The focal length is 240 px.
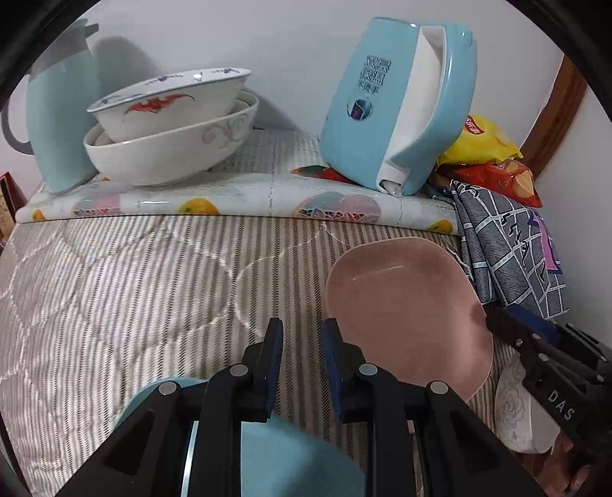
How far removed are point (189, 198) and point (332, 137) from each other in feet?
0.53

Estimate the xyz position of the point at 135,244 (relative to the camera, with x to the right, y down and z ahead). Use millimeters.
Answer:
(-148, -19, 170)

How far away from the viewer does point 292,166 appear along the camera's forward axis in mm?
258

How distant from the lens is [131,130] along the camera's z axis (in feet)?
0.42

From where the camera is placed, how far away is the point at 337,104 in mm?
208

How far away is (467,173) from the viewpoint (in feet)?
0.87

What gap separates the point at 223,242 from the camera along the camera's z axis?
0.19m

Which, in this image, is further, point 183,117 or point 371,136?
point 371,136

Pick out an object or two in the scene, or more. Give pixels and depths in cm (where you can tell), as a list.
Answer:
- pink square plate [406, 302]: 17.7 cm
- light blue plate [291, 455]: 9.5 cm
- blue jug [61, 110]
- white floral bowl [516, 413]
- blue kettle [398, 103]: 16.0 cm

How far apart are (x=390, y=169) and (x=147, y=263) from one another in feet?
0.78

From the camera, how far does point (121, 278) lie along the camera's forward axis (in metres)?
0.15

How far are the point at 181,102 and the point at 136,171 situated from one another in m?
0.07

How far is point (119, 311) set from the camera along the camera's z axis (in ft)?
0.46

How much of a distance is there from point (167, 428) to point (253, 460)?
0.257 feet

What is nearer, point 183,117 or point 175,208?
point 183,117

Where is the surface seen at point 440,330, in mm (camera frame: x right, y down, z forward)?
(115, 54, 167)

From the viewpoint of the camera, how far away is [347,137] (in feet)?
0.70

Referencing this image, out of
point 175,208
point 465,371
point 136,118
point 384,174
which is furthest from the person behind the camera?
point 384,174
